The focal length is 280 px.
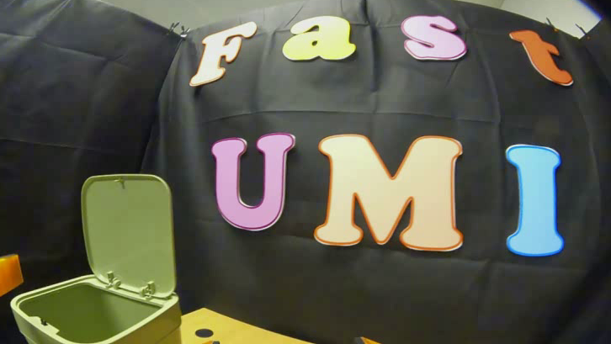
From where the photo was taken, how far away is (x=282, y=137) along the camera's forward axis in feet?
2.387

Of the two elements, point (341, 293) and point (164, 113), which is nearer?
point (341, 293)

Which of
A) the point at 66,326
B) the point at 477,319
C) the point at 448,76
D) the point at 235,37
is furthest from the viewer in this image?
the point at 235,37

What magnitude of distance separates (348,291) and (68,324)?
1.874 ft

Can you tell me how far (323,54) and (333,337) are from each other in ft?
2.876

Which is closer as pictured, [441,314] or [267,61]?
[441,314]

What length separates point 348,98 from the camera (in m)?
0.695

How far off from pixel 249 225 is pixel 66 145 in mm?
685

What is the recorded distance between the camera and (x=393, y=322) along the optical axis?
518 mm

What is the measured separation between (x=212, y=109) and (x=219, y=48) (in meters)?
0.317

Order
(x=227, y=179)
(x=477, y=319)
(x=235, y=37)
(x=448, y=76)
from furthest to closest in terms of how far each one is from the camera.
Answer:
(x=235, y=37), (x=227, y=179), (x=448, y=76), (x=477, y=319)

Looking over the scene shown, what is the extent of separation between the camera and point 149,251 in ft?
0.972

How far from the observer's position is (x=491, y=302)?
1.462 ft

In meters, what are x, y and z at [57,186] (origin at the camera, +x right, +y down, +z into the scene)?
(-0.763, -0.021, 0.611)

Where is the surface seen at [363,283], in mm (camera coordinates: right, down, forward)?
(137, 276, 564)

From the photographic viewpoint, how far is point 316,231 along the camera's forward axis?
2.086 feet

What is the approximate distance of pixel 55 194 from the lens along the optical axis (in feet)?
1.974

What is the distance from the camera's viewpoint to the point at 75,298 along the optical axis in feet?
0.812

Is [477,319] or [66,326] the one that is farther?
[477,319]

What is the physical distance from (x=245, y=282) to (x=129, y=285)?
1.409 ft

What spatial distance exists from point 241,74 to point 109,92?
481 millimetres

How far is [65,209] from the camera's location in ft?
2.049

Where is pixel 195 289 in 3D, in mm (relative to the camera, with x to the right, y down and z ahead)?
(-344, 401, 738)
